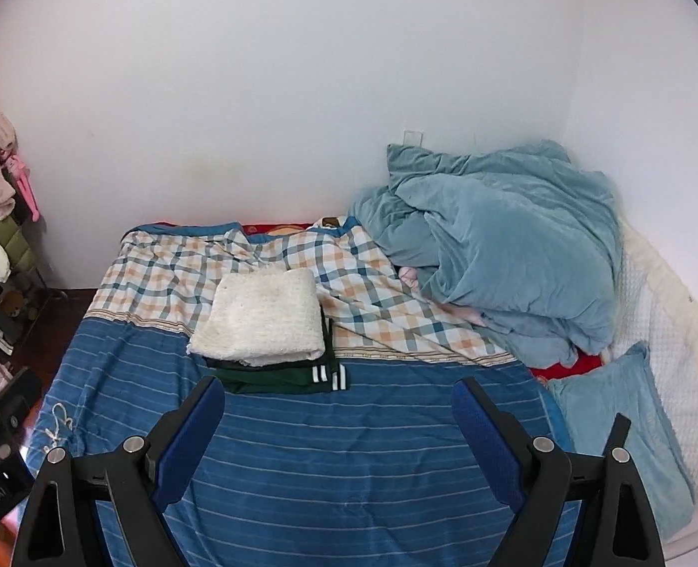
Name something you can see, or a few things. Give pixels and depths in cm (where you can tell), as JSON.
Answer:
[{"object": "teal pillow", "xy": [646, 447]}, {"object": "crumpled teal blanket", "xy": [505, 235], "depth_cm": 94.3}]

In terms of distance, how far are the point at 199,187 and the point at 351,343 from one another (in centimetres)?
99.2

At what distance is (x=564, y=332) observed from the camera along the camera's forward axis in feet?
3.419

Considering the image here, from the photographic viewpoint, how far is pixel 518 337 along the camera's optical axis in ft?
3.615

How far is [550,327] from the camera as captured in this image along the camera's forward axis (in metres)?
1.037

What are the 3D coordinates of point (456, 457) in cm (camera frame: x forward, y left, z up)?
(79.5, -33.5, -52.6)

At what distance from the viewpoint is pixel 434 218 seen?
1.186 m

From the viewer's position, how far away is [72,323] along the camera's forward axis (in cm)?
151.5

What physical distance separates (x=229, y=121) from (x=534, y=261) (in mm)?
1284

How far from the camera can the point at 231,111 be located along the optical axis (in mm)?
1069

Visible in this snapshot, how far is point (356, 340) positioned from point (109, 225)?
1.471 meters

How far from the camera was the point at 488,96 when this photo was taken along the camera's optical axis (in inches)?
45.61

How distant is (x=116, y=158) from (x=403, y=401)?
1638 millimetres

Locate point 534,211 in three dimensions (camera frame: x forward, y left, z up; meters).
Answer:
(0.952, -0.669, 0.265)

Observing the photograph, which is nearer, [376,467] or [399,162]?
[376,467]

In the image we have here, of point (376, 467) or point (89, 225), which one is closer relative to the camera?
point (376, 467)

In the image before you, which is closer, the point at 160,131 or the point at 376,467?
the point at 376,467

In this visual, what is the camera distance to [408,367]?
104.5 cm
